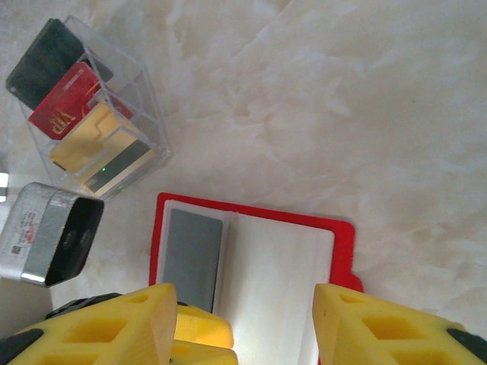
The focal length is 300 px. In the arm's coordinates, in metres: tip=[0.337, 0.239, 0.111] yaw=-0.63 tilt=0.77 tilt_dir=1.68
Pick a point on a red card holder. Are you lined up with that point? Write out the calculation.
Red card holder: pixel (255, 285)
Spot straight below the gripper: (335, 258)
Error right in the picture ≈ -0.051 m
Error up in the picture ≈ -0.020 m
Picture right, in the arm's axes = (cos(yaw), sin(yaw)) = (cos(-0.63), sin(-0.63)) = (0.808, -0.589)
Picture up, in the arm's axes = (-sin(yaw), cos(yaw)) = (0.589, 0.808)
Move = error right × picture right + error up × picture up = -0.051 × (0.808, -0.589) + (-0.020) × (0.589, 0.808) = (-0.053, 0.014) m
Goal = tip + move = (0.337, 0.239) + (-0.053, 0.014) = (0.284, 0.253) m
Length of the move = √((-0.053)² + 0.014²) = 0.055 m
Lined up (within 0.02 m)? 0.055 ≥ 0.02, so no
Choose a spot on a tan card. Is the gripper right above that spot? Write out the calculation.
Tan card: pixel (87, 137)
Spot straight below the gripper: (335, 258)
Error right in the picture ≈ -0.187 m
Error up in the picture ≈ 0.090 m
Picture right, in the arm's axes = (cos(yaw), sin(yaw)) = (cos(-0.63), sin(-0.63)) = (0.808, -0.589)
Picture up, in the arm's axes = (-sin(yaw), cos(yaw)) = (0.589, 0.808)
Move = error right × picture right + error up × picture up = -0.187 × (0.808, -0.589) + 0.090 × (0.589, 0.808) = (-0.098, 0.183) m
Goal = tip + move = (0.337, 0.239) + (-0.098, 0.183) = (0.239, 0.422) m
Length of the move = √((-0.098)² + 0.183²) = 0.208 m
Lined up (within 0.02 m)? 0.208 ≥ 0.02, so no
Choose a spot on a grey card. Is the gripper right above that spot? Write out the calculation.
Grey card: pixel (194, 259)
Spot straight below the gripper: (335, 258)
Error right in the picture ≈ -0.101 m
Error up in the picture ≈ -0.007 m
Picture right, in the arm's axes = (cos(yaw), sin(yaw)) = (cos(-0.63), sin(-0.63)) = (0.808, -0.589)
Picture up, in the arm's axes = (-sin(yaw), cos(yaw)) = (0.589, 0.808)
Move = error right × picture right + error up × picture up = -0.101 × (0.808, -0.589) + (-0.007) × (0.589, 0.808) = (-0.086, 0.054) m
Goal = tip + move = (0.337, 0.239) + (-0.086, 0.054) = (0.251, 0.293) m
Length of the move = √((-0.086)² + 0.054²) = 0.102 m
Lined up (within 0.02 m)? 0.102 ≥ 0.02, so no
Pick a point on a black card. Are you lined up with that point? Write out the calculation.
Black card: pixel (48, 61)
Spot straight below the gripper: (335, 258)
Error right in the picture ≈ -0.209 m
Error up in the picture ≈ 0.151 m
Picture right, in the arm's axes = (cos(yaw), sin(yaw)) = (cos(-0.63), sin(-0.63)) = (0.808, -0.589)
Picture up, in the arm's axes = (-sin(yaw), cos(yaw)) = (0.589, 0.808)
Move = error right × picture right + error up × picture up = -0.209 × (0.808, -0.589) + 0.151 × (0.589, 0.808) = (-0.080, 0.245) m
Goal = tip + move = (0.337, 0.239) + (-0.080, 0.245) = (0.257, 0.484) m
Length of the move = √((-0.080)² + 0.245²) = 0.258 m
Lined up (within 0.02 m)? 0.258 ≥ 0.02, so no
